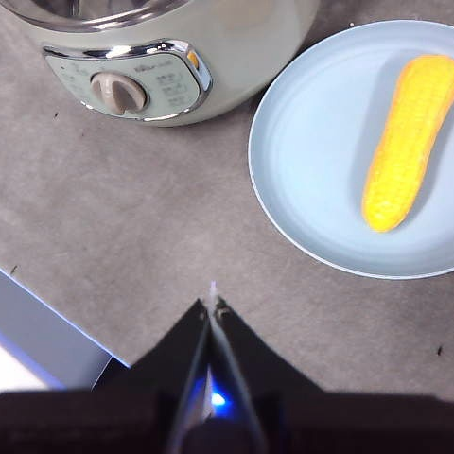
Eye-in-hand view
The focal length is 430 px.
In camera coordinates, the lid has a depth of 275 millimeters.
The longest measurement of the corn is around 129 millimeters.
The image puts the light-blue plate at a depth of 345 millimeters.
